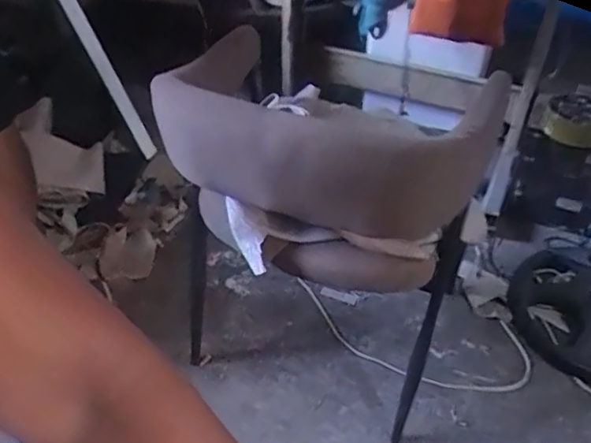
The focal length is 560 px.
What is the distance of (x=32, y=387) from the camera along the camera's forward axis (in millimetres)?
270

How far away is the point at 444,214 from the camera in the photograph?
2.473ft

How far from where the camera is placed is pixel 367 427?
1.225 meters

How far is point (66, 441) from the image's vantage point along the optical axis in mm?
283

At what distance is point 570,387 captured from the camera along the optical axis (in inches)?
51.32

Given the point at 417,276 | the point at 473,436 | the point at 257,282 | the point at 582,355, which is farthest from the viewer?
the point at 257,282

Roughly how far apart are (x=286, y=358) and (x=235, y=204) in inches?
22.88

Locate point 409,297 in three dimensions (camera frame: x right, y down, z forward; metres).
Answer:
(0.293, 0.195, 1.447)

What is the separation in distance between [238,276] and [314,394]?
1.434ft

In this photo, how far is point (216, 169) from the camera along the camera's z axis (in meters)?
0.798

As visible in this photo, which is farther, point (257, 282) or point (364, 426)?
point (257, 282)

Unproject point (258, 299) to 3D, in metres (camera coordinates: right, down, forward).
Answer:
(-0.100, 0.215, 1.544)

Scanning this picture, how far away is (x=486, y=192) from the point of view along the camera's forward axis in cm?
175.2

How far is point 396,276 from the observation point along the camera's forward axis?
37.19 inches

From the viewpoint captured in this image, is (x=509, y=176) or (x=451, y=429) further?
(x=509, y=176)

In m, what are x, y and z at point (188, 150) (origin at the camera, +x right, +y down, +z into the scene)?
(-0.157, -0.104, 0.826)

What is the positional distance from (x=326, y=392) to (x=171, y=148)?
712 millimetres

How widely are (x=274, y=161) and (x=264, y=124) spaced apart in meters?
0.049

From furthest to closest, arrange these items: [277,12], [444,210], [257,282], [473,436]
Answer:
[277,12] → [257,282] → [473,436] → [444,210]

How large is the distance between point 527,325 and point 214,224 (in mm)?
920

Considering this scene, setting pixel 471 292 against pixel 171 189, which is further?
pixel 171 189

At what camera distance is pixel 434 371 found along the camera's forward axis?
1.324 m

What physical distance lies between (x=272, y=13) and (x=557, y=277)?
145.5 cm
